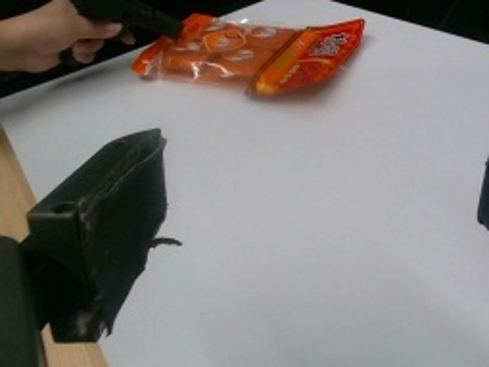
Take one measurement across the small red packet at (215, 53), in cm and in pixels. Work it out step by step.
Real span ≈ 26.1 cm
Edge pixels: (143, 51), (348, 59)
Apparent span = sqrt((348 - 143)^2 + (59 - 51)^2) = 205 px
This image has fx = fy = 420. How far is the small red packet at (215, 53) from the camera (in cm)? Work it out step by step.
Depth = focal length * real span / apparent span = 420 * 26.1 / 205 = 53.5 cm
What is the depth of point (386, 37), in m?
0.549
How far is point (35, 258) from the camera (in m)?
0.065
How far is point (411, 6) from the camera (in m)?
1.545
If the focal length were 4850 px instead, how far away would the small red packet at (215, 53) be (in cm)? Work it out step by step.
Depth = focal length * real span / apparent span = 4850 * 26.1 / 205 = 617.5 cm
